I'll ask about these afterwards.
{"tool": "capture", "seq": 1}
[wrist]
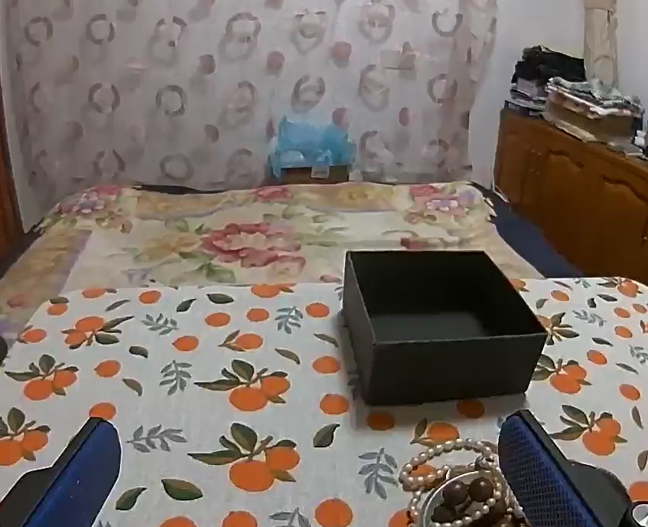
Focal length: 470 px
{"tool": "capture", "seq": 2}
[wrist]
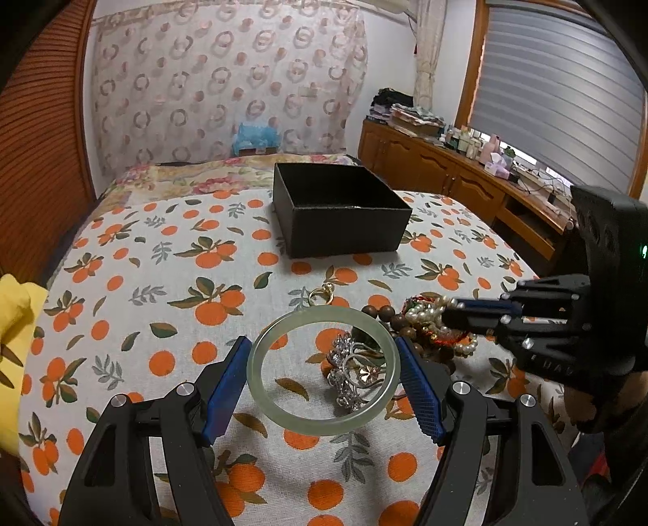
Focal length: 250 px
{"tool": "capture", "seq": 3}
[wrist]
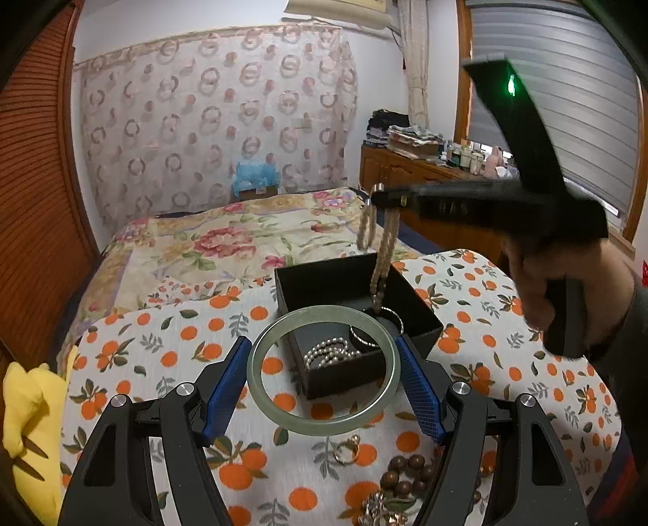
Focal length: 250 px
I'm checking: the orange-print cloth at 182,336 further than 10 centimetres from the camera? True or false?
true
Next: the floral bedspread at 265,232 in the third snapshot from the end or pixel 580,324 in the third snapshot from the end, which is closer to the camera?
pixel 580,324 in the third snapshot from the end
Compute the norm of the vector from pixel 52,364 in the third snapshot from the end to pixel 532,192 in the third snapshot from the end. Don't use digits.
two hundred seventeen centimetres
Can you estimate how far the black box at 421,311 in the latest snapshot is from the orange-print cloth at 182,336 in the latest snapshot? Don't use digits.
twenty-six centimetres
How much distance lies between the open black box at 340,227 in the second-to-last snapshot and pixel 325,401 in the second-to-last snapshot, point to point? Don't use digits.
sixteen centimetres
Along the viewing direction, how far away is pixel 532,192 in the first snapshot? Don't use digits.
two hundred seven centimetres
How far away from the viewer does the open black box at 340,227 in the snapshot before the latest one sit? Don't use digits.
twenty-four centimetres
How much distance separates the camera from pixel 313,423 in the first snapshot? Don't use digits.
thirty centimetres
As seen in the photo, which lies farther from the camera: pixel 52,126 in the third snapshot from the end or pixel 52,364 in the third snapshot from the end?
pixel 52,126 in the third snapshot from the end
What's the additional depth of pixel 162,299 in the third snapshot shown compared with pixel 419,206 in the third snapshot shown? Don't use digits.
fifty-two centimetres
